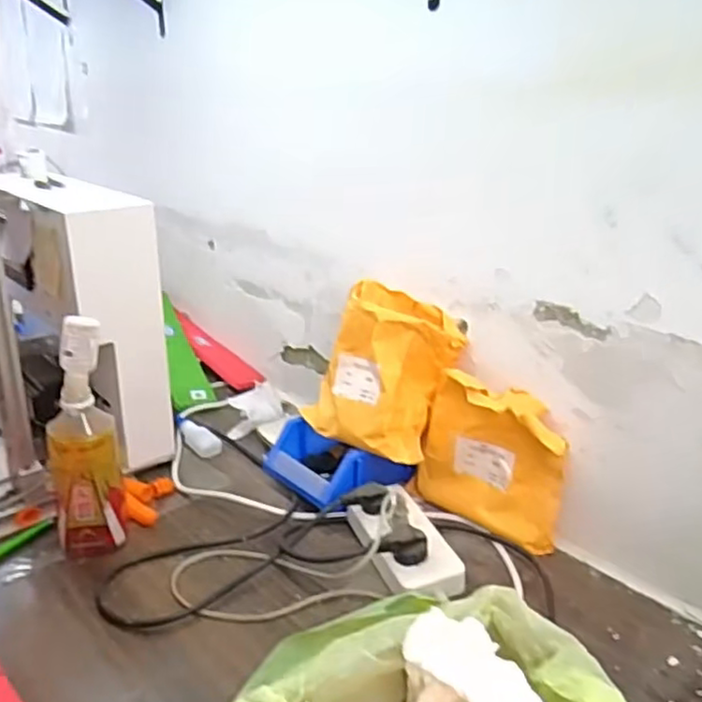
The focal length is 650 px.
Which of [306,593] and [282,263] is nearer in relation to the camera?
[306,593]

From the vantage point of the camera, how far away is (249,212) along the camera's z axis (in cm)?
101.5

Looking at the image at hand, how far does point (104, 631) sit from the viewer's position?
59.3 cm

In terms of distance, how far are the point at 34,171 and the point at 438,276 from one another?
1.878 feet

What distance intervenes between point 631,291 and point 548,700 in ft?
1.16

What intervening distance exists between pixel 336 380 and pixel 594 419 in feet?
0.98

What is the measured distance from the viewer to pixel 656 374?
0.60m

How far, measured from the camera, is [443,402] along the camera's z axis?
75.4 centimetres

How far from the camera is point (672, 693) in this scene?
0.55 meters

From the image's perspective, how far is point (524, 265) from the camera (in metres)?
0.69

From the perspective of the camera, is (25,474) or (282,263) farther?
(282,263)

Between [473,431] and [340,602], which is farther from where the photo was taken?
[473,431]

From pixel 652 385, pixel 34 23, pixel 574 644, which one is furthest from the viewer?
pixel 34 23

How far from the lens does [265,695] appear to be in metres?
0.40

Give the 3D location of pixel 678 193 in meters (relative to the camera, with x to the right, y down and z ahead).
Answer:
(0.282, -0.136, 0.562)

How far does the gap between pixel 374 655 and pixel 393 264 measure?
48.5 cm

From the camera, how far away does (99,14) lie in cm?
121.5

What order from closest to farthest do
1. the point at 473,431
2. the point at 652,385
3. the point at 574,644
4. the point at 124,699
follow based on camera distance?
the point at 574,644 → the point at 124,699 → the point at 652,385 → the point at 473,431

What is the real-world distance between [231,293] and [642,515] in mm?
728

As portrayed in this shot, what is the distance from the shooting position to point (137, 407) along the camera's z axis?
0.79m

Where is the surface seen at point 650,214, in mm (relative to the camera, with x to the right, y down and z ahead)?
(266, -121, 580)

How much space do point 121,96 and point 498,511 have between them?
1035 millimetres

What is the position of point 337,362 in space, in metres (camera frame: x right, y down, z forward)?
(-0.016, 0.014, 0.792)
